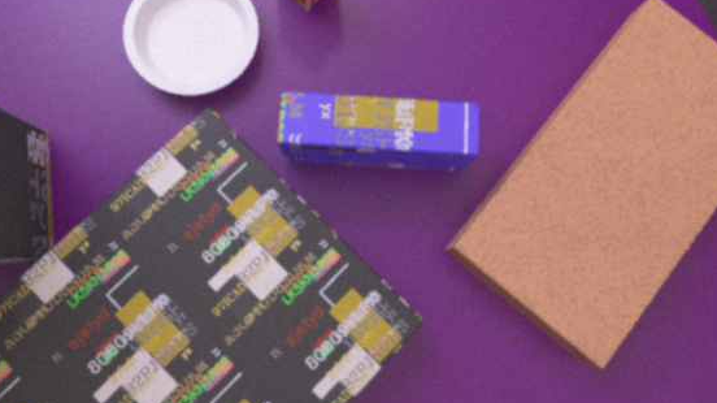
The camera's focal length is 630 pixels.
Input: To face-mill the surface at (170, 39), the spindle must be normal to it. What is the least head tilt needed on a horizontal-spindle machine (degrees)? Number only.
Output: 90
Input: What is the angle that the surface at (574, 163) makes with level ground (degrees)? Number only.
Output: 0
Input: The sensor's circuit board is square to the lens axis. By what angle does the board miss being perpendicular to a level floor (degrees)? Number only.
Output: 83
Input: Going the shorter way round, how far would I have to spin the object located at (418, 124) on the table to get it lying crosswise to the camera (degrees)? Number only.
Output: 3
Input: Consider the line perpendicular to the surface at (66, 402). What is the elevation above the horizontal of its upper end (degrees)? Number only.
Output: 90
